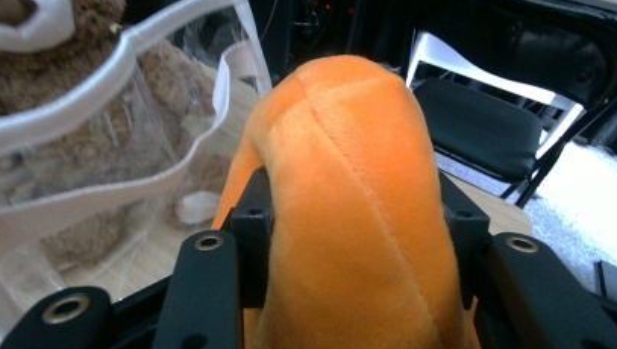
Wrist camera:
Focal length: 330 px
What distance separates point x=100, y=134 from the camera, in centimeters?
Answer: Looks like 25.0 centimeters.
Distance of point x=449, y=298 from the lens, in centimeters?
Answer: Estimated at 6.9 centimeters.
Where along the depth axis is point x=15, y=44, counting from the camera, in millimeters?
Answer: 210 millimeters from the camera.
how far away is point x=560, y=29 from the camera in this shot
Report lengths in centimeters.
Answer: 54.4 centimeters or so.
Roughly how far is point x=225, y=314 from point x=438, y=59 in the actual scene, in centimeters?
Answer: Just about 181.4 centimeters.
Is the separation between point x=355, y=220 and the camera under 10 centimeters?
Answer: yes
